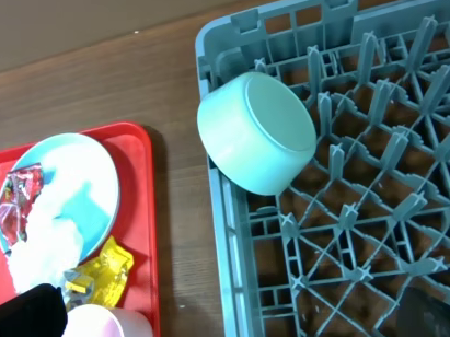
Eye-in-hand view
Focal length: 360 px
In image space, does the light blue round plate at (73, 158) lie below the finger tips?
no
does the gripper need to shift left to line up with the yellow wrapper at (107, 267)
yes
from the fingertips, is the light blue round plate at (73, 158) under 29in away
yes
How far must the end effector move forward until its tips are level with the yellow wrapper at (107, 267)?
approximately 253mm
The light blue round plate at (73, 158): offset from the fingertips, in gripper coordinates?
211mm left, 110mm down and 372mm forward
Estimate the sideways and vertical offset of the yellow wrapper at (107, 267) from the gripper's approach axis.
140mm left and 197mm down
